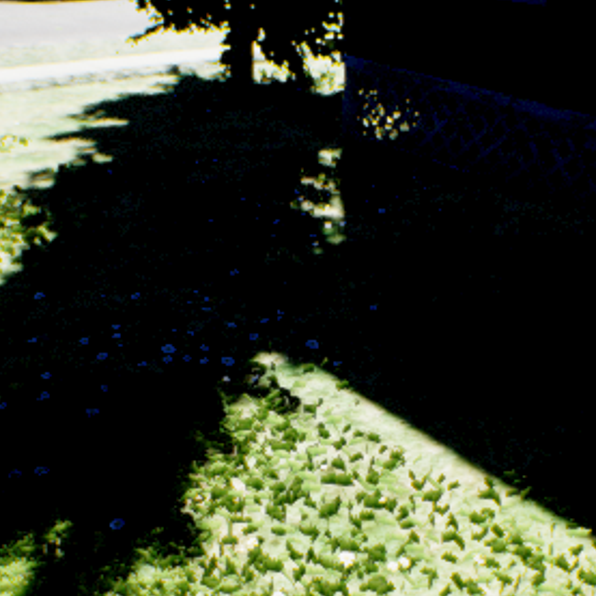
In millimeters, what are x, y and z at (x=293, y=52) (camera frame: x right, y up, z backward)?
(-38, 3876, -12351)

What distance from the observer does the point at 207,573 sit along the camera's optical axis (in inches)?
130

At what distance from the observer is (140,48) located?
52.1ft

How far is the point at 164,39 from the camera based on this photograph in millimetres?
16907

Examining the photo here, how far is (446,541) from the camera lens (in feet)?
11.5

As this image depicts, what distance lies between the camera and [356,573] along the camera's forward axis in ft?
10.9

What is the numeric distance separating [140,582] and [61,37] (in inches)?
654

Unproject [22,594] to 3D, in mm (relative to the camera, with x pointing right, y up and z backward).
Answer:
(-1343, -1458, -3184)

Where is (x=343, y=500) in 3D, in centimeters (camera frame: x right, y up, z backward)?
(27, -119, -384)

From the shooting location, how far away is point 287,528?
141 inches

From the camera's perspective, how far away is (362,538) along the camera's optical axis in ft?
11.6

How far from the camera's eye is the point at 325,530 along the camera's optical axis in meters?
3.56

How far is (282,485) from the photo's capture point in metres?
3.89

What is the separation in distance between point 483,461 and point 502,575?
0.94m
